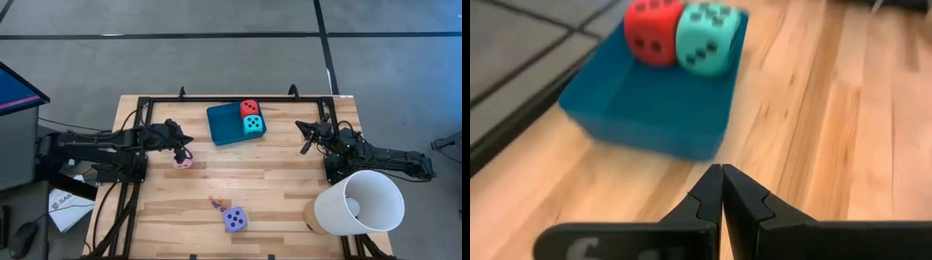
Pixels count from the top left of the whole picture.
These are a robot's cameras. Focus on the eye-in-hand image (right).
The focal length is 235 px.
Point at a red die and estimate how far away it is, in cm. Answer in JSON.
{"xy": [654, 31], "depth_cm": 33.1}
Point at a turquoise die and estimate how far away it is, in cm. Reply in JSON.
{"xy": [707, 38], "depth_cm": 31.8}
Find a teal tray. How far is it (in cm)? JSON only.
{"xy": [651, 108], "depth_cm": 33.3}
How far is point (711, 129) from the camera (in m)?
0.314
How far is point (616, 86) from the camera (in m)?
0.350
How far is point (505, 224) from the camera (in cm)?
24.1
